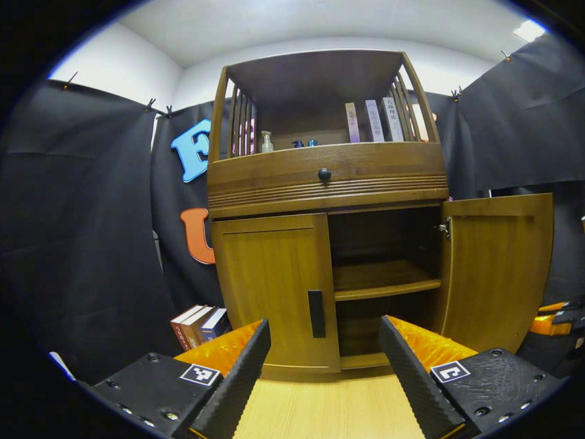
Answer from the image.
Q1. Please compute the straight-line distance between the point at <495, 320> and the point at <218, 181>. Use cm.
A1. 61.0 cm

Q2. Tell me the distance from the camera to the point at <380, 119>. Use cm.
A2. 62.6 cm

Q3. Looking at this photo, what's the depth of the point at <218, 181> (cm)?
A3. 46.6 cm

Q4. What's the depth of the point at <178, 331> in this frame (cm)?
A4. 50.5 cm

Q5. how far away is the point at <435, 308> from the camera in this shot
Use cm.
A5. 41.6 cm

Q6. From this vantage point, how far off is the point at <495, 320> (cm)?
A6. 19.1 cm

